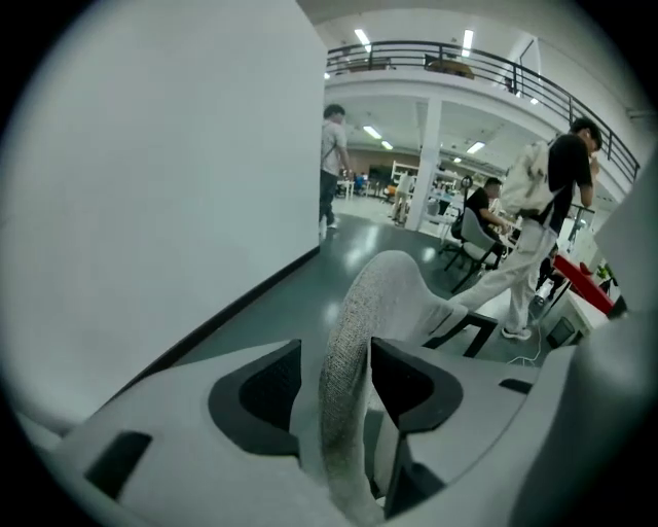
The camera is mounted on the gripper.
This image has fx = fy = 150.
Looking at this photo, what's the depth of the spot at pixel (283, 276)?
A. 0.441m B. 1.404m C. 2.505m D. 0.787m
B. 1.404m
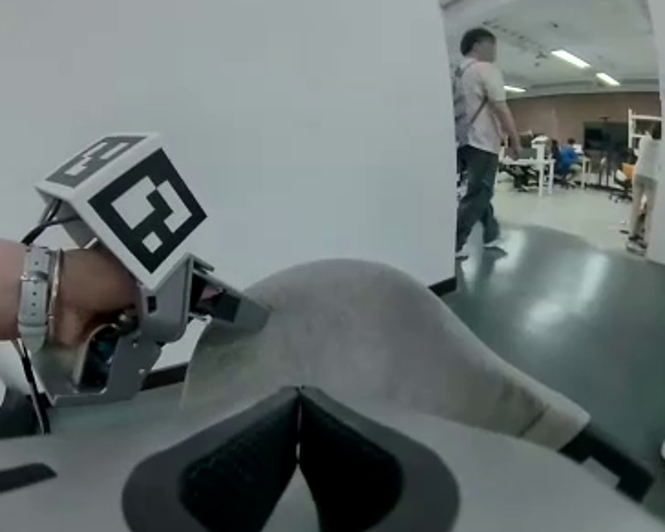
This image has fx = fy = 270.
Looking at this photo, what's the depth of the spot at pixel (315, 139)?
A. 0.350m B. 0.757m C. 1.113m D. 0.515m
C. 1.113m
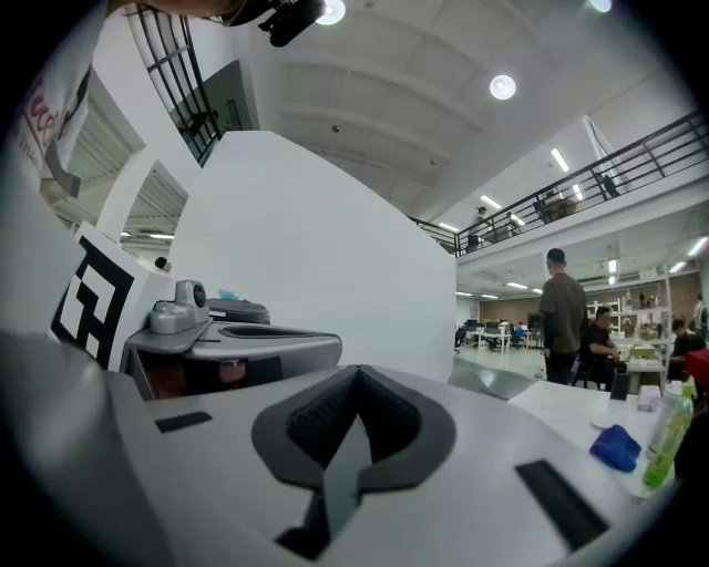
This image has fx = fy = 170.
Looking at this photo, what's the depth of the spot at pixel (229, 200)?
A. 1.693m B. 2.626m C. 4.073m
A. 1.693m
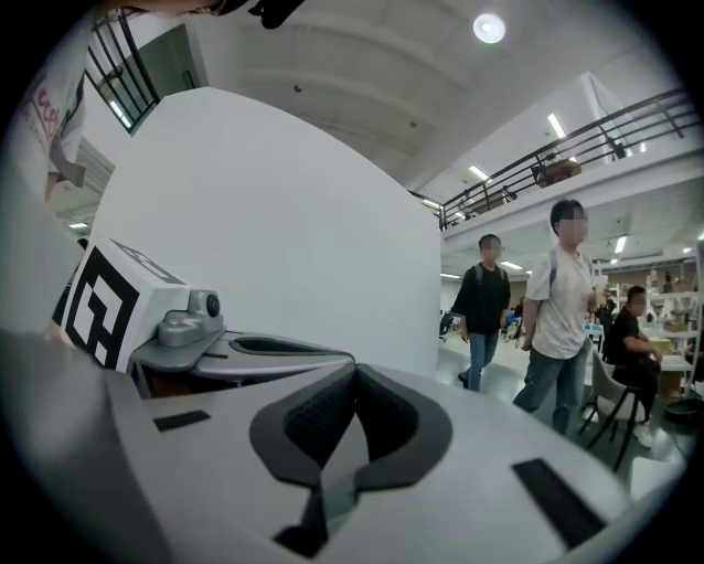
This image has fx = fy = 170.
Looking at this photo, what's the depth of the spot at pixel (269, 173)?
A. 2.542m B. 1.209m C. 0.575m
B. 1.209m
